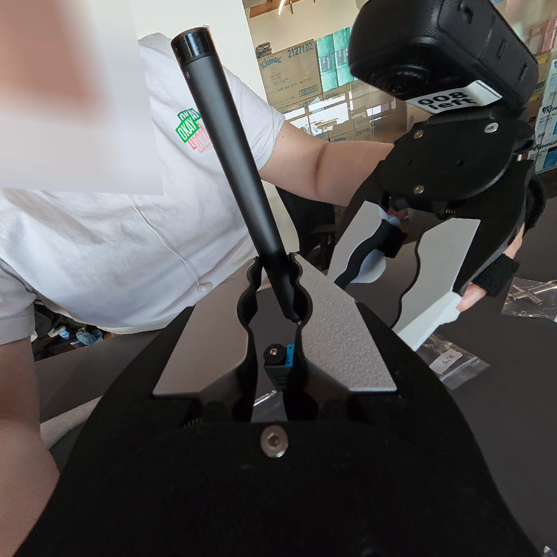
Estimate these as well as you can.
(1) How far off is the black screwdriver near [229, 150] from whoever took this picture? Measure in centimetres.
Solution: approximately 10.4 centimetres
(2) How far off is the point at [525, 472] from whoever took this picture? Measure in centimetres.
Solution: approximately 13.9 centimetres
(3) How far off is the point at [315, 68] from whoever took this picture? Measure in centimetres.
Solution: approximately 188.2 centimetres
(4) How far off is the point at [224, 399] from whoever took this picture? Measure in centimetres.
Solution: approximately 6.9 centimetres
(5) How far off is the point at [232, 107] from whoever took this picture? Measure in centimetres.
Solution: approximately 9.9 centimetres
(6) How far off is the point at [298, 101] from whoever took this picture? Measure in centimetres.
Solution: approximately 197.1 centimetres
